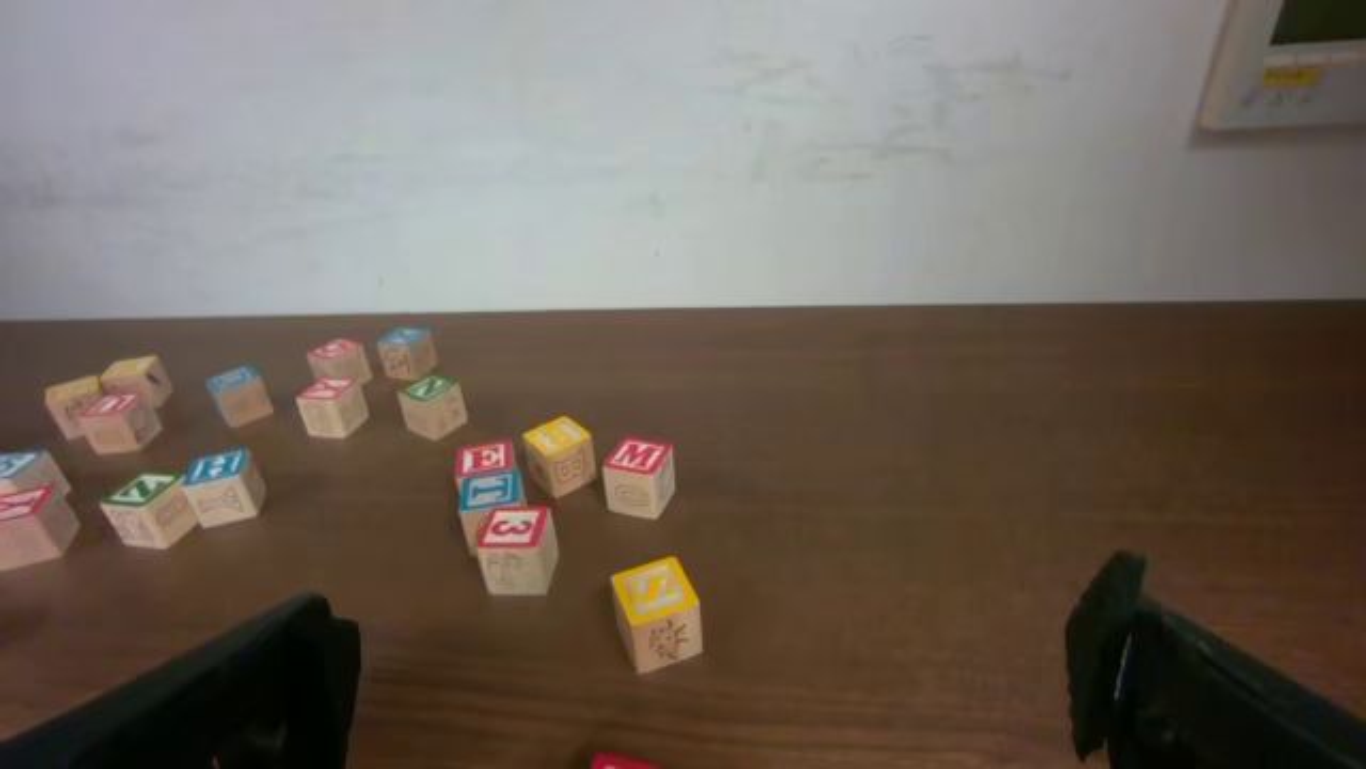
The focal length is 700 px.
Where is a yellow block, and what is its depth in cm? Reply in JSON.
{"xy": [652, 586], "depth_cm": 29.6}
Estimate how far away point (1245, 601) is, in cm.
30.8
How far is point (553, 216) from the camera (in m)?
0.604
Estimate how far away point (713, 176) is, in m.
0.573
